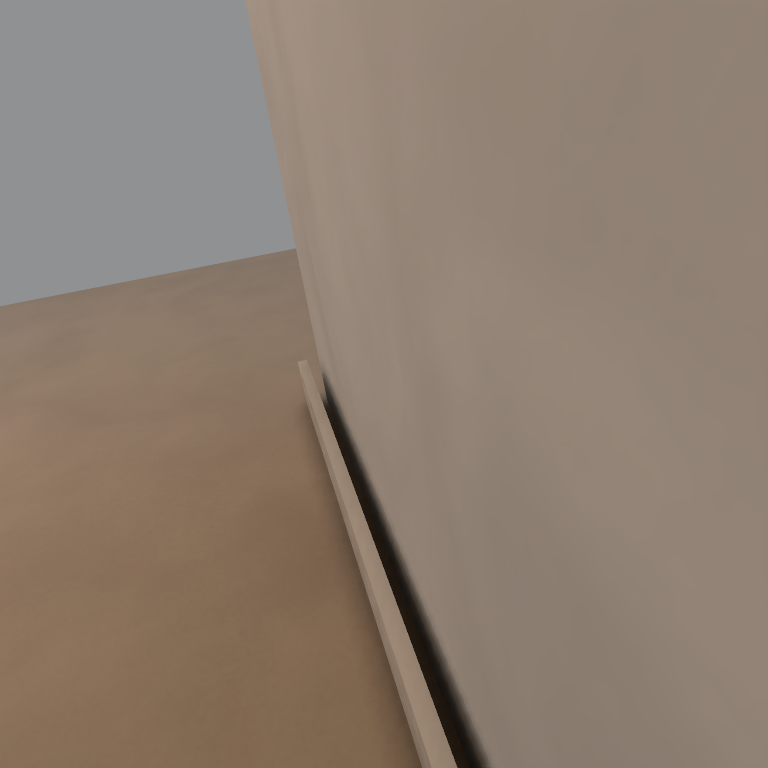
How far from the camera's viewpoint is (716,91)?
0.104 metres

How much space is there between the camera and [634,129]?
5.00 inches

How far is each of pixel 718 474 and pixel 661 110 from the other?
3.39 inches

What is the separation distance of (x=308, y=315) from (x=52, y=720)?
4.330 ft

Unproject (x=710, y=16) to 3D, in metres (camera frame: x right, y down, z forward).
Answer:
(0.063, -0.071, 0.102)

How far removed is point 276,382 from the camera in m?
1.415

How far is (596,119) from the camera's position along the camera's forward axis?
139 millimetres

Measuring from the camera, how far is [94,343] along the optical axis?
182.2cm

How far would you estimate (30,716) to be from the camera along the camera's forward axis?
0.694 metres

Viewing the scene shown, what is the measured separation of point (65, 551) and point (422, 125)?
39.87 inches

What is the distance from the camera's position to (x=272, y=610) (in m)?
0.791

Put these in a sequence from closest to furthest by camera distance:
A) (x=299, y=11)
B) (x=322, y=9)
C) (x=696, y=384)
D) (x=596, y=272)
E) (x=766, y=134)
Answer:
(x=766, y=134) < (x=696, y=384) < (x=596, y=272) < (x=322, y=9) < (x=299, y=11)

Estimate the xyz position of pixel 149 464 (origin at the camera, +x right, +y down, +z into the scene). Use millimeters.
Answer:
(-516, 177, 1157)

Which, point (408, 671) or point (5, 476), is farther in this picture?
point (5, 476)

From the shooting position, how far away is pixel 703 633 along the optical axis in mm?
148

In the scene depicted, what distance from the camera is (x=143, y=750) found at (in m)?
0.640

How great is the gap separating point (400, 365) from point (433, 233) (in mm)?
165

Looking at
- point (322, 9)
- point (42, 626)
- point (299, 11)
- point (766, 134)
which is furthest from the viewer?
point (42, 626)

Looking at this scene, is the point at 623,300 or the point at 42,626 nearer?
the point at 623,300

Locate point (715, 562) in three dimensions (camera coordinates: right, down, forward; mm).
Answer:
(86, 46, 136)

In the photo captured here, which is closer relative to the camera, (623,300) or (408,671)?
(623,300)

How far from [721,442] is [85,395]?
164.5 centimetres

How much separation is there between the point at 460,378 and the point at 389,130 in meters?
0.152
